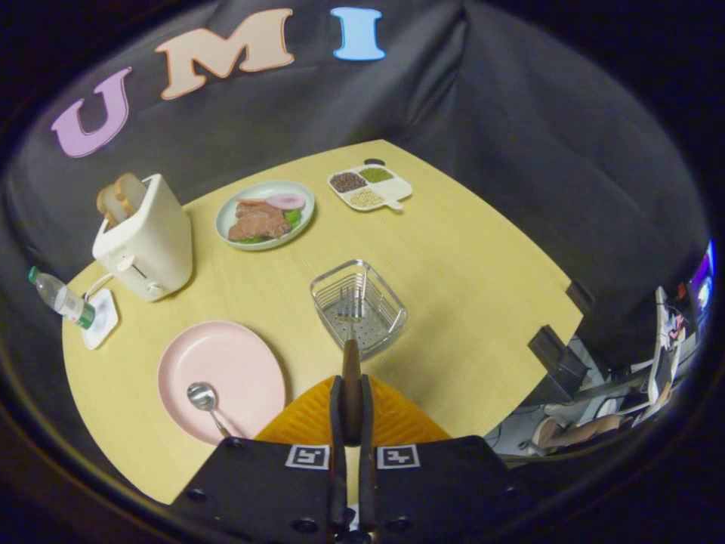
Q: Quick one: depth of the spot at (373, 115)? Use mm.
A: 655 mm
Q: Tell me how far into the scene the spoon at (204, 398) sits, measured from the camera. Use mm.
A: 241 mm
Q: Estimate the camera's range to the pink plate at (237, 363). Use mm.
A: 288 mm
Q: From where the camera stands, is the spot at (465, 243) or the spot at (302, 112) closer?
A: the spot at (465, 243)
